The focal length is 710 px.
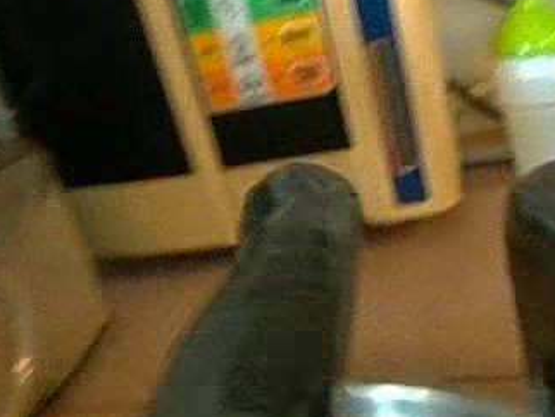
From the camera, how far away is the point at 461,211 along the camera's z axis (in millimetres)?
391

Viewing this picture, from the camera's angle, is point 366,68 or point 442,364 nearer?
point 442,364

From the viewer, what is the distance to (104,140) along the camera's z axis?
0.37 m

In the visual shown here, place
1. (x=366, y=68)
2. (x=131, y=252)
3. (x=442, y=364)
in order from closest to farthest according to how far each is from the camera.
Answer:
(x=442, y=364)
(x=366, y=68)
(x=131, y=252)

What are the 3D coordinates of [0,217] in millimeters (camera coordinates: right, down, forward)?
(-110, 3, 299)

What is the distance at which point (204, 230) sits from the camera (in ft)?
1.26

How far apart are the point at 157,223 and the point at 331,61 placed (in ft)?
0.43

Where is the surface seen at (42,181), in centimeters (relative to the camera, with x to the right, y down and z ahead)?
(-10.2, -1.2, 32.4)

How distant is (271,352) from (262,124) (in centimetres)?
29.0

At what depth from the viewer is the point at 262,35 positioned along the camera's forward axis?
330 mm

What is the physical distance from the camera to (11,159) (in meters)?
0.31

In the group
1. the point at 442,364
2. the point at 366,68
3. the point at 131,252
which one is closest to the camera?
the point at 442,364

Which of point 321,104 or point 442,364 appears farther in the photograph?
point 321,104

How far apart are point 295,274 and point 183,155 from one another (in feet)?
0.98

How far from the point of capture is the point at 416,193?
35.0 centimetres

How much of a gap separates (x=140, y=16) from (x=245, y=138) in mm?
77

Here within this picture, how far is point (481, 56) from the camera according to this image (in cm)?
46.0

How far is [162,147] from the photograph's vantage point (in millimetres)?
367

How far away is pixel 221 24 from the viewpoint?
13.09 inches

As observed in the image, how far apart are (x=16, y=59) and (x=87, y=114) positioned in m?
0.04

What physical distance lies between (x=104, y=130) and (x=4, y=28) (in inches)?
2.68

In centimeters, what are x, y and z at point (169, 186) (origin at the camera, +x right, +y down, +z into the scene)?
(-5.5, -1.2, 37.6)
